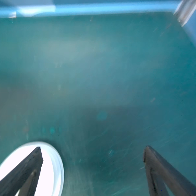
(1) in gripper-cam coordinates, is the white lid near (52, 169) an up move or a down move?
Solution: Should be down.
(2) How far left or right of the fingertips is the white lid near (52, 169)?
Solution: Just about 5.1 centimeters to the left.
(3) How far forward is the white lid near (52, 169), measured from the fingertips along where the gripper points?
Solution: 2.5 centimeters forward.
